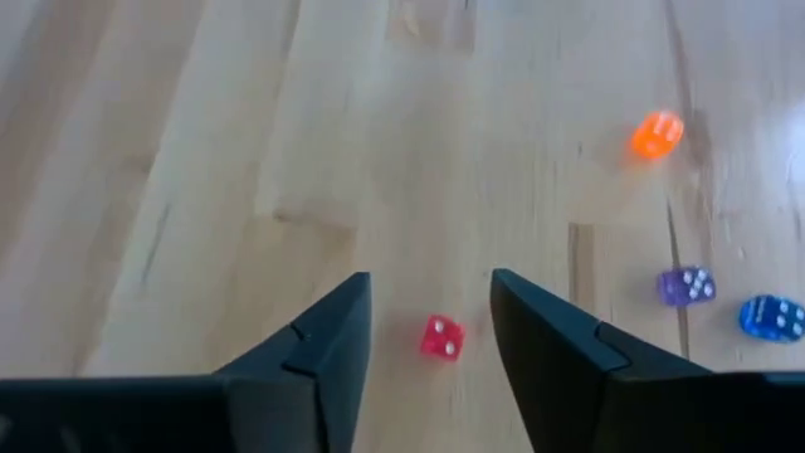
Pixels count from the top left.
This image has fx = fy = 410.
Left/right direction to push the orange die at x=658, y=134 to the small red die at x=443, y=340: left.
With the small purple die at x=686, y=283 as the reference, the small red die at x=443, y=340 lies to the left in the picture.
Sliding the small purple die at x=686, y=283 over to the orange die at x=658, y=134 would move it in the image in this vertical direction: up.
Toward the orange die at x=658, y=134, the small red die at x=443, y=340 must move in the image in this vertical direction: up.
